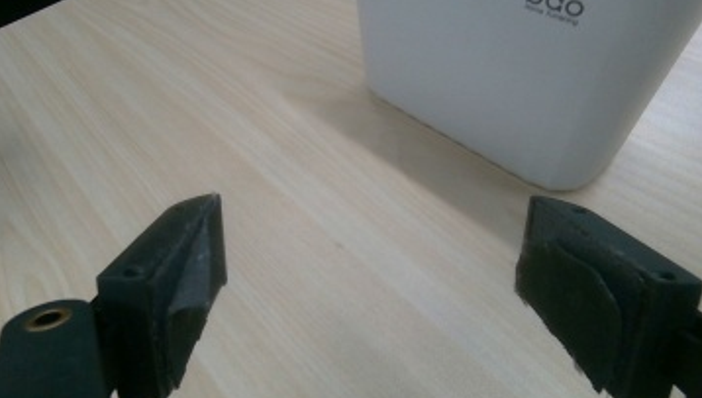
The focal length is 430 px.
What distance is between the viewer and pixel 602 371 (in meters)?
0.07

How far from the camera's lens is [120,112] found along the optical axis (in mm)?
284

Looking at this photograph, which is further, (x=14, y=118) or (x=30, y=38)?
(x=30, y=38)

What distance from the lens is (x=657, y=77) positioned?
0.16 meters

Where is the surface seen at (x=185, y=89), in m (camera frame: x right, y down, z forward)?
(-0.117, -0.077, 0.293)

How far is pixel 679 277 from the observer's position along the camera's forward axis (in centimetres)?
6.7

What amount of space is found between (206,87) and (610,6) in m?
0.24

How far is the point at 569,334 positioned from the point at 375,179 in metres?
0.15

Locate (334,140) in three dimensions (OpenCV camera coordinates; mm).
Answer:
(-10, -35, 251)

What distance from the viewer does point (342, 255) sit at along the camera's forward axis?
0.20 m

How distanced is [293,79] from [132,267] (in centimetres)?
24.0

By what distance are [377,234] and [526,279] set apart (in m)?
0.12

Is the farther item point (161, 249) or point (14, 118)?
point (14, 118)

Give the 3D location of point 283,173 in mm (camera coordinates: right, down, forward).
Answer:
(-38, -14, 239)

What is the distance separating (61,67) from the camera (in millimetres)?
325

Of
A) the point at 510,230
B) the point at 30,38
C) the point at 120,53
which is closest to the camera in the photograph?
the point at 510,230

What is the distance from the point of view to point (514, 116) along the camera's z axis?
19.2 centimetres

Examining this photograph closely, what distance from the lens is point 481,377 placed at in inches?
6.65

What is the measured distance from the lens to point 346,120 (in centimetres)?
26.0

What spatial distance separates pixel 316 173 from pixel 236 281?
7.3 cm

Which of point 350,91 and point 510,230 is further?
point 350,91

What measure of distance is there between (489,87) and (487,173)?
0.168 feet

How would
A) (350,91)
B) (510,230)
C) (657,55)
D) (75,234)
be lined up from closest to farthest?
1. (657,55)
2. (510,230)
3. (75,234)
4. (350,91)
